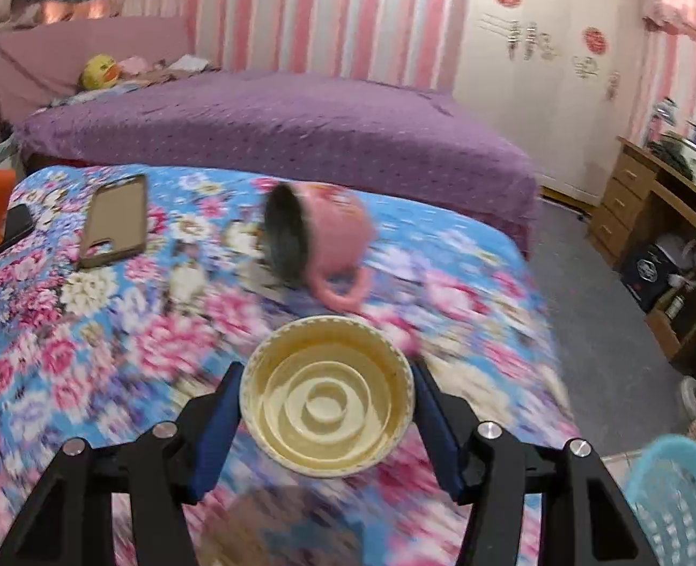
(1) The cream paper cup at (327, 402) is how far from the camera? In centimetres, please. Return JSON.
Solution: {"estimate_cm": 11.4}
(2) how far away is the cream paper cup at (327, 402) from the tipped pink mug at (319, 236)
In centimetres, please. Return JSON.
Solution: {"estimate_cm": 12.7}
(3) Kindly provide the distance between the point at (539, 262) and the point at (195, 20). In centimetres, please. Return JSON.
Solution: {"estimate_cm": 323.2}
